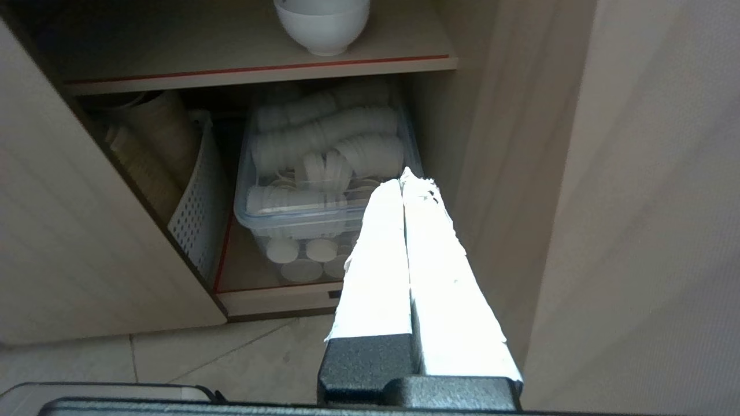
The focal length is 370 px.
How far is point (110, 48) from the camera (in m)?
0.492
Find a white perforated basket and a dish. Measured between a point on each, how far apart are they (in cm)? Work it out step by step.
White perforated basket: pixel (196, 214), depth ≈ 67.7 cm
Dish: pixel (322, 23), depth ≈ 42.6 cm
Gap in the image plane ≈ 34.5 cm
Depth gap = 67.7 − 42.6 = 25.1 cm
Straight-line distance = √(gap in the image plane² + depth gap²) = √(34.5² + 25.1²) = 42.7 cm
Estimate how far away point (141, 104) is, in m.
0.608
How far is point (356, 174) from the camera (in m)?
0.673
